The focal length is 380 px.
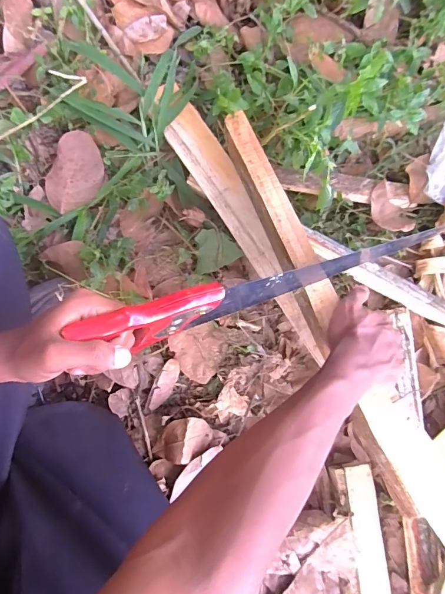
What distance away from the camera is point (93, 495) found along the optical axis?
392 mm

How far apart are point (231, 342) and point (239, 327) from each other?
2.4 cm

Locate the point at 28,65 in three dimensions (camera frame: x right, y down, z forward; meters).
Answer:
(-0.273, -0.327, 0.536)

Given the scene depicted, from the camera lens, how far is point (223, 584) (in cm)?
20.9

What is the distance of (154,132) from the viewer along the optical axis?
546mm

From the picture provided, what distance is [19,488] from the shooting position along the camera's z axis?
1.241ft

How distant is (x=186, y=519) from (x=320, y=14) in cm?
69.9

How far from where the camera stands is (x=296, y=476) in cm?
27.1

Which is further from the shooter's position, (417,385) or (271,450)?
(417,385)

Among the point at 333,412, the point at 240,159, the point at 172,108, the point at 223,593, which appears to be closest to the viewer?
the point at 223,593

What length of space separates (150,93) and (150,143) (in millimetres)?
64

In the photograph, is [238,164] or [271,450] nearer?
[271,450]

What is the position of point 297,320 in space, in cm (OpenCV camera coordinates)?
(9.3, 2.9, 47.7)

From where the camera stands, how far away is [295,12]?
1.919ft

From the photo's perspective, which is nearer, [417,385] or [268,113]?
[417,385]

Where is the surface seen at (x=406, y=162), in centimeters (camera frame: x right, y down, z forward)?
(27.4, -20.0, 57.5)

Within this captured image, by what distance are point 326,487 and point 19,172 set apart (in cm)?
58.8

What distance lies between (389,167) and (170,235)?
34.5cm

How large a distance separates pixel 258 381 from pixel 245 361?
31mm

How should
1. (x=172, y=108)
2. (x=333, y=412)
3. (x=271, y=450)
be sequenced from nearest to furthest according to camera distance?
1. (x=271, y=450)
2. (x=333, y=412)
3. (x=172, y=108)

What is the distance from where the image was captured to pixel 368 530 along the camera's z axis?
0.443 meters

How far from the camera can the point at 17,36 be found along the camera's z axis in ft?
1.804

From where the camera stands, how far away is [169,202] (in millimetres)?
535
